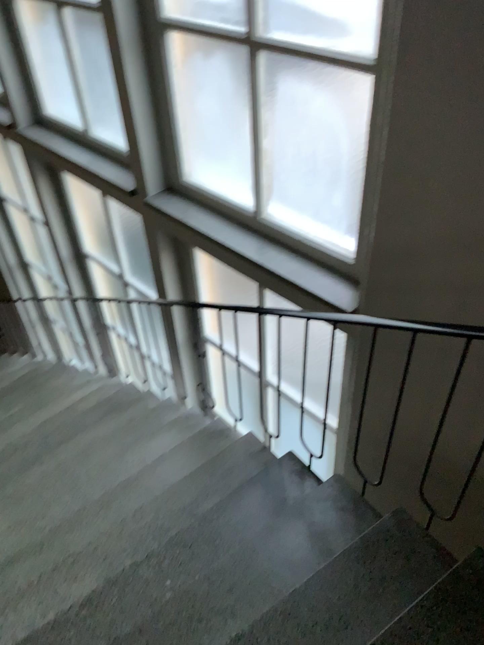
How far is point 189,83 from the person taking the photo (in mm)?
2721

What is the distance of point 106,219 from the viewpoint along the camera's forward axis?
448 centimetres

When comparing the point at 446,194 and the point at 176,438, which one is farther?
the point at 176,438

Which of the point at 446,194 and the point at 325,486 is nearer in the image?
the point at 446,194

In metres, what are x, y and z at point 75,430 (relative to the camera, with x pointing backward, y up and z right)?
(-3.96, -0.85, -1.22)

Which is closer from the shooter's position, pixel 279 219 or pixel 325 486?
pixel 325 486

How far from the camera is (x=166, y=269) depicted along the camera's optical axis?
11.7 feet

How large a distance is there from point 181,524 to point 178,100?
213 centimetres

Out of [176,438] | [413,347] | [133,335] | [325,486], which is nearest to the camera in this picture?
[413,347]

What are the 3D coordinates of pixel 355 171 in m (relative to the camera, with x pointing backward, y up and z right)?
(-2.20, 0.59, 0.47)

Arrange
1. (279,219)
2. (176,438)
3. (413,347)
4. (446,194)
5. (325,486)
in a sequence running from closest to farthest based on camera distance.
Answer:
1. (446,194)
2. (413,347)
3. (325,486)
4. (279,219)
5. (176,438)

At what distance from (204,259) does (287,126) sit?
1396 mm

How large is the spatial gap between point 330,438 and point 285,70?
179cm

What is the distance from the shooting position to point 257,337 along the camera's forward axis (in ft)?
11.2

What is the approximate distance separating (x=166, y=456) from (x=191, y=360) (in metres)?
0.99

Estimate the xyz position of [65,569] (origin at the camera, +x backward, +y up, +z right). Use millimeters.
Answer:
(-2426, -1146, -791)

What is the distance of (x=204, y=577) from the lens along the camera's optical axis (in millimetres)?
2064

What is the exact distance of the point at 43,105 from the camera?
162 inches

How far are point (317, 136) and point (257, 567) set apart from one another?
1.74 m

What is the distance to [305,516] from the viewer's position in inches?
87.0

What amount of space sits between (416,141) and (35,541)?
255cm

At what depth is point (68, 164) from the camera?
155 inches

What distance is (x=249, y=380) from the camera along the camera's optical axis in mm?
3648
